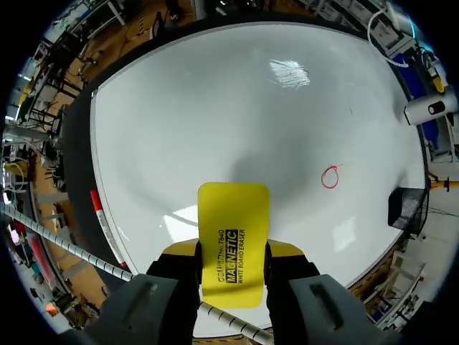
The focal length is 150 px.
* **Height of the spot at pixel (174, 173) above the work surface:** 0 inches
